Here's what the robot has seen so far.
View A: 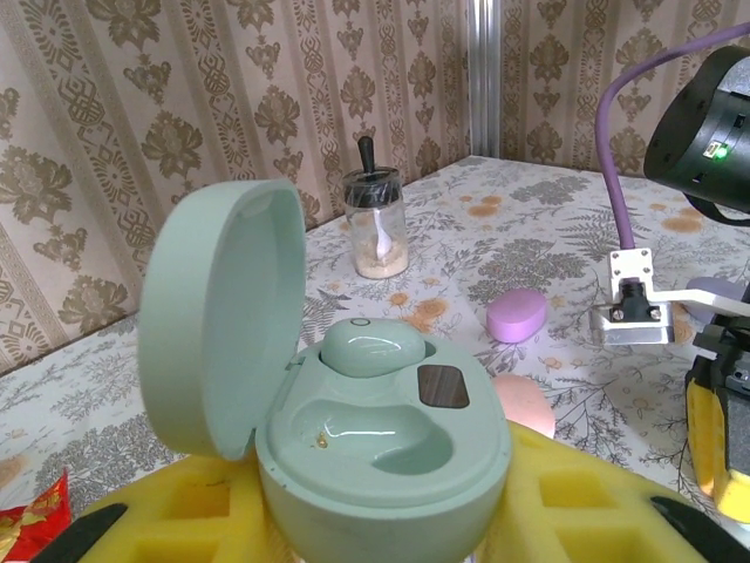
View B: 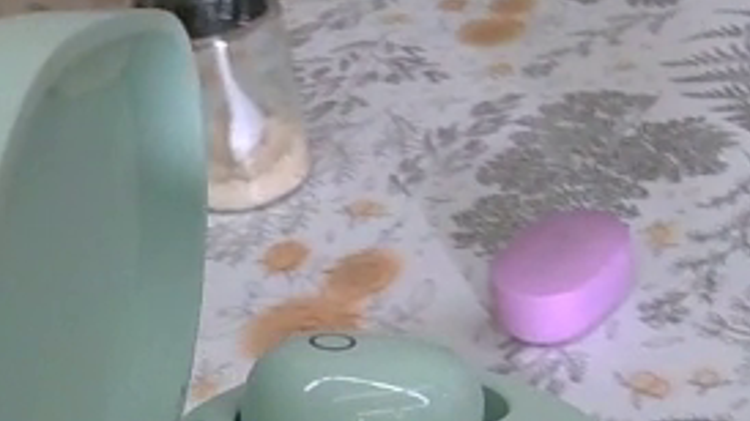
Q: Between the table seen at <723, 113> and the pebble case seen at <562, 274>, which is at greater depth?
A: the table
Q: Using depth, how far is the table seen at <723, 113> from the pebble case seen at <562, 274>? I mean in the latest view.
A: ~180 mm
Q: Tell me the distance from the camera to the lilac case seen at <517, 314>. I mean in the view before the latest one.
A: ~385 mm
